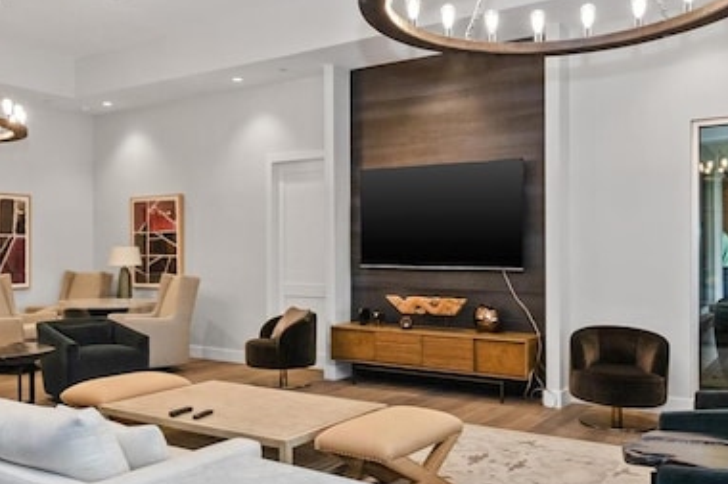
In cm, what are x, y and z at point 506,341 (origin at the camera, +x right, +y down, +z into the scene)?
(116, 80, 594)

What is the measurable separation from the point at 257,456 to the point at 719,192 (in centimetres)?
439

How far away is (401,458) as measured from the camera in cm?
343

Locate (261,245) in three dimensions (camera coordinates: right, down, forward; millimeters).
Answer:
(-1126, 35, 7999)

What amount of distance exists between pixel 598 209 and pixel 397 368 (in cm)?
226

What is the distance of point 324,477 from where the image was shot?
2.43m

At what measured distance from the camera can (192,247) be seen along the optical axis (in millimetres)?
8625

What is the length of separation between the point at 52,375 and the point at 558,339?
4030mm

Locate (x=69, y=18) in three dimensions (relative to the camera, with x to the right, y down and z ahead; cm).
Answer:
(-289, -221, 703)

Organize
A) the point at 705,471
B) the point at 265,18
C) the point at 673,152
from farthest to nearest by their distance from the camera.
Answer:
the point at 265,18 > the point at 673,152 > the point at 705,471

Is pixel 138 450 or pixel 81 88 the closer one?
pixel 138 450

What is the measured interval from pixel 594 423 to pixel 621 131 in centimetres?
231

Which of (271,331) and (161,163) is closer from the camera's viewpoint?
(271,331)

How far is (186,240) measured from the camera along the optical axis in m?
8.67

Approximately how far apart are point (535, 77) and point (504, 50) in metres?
2.75

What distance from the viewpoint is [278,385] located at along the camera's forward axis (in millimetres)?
6828

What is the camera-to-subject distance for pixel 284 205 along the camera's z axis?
7.89m

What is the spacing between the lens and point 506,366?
5963mm

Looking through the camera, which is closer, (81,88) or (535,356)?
(535,356)

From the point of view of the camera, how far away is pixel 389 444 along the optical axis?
3357 mm

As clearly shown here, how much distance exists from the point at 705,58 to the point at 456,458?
139 inches

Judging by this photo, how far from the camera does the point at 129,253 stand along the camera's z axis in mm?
8678

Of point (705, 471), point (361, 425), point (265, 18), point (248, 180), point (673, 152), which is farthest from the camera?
point (248, 180)
